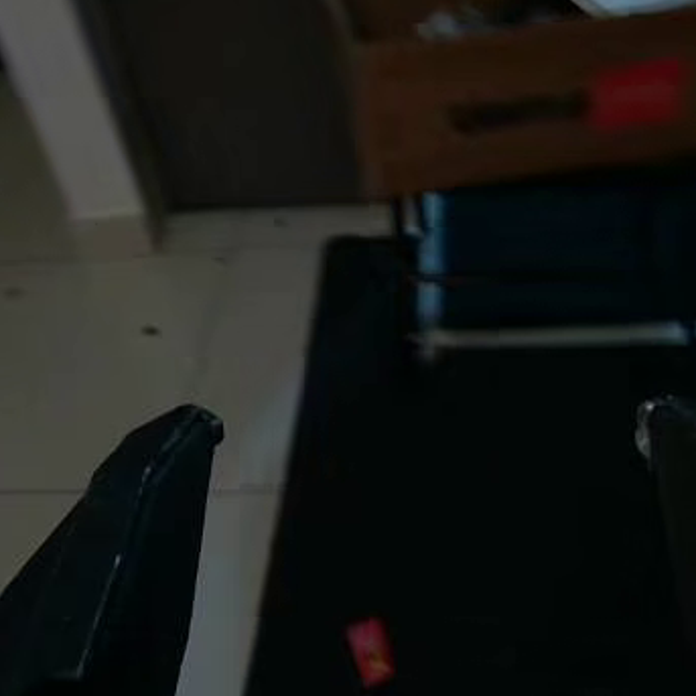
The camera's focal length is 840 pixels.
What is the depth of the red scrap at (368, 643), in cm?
92.9
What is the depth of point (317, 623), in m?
0.954
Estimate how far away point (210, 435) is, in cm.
10.3
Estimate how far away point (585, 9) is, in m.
0.849
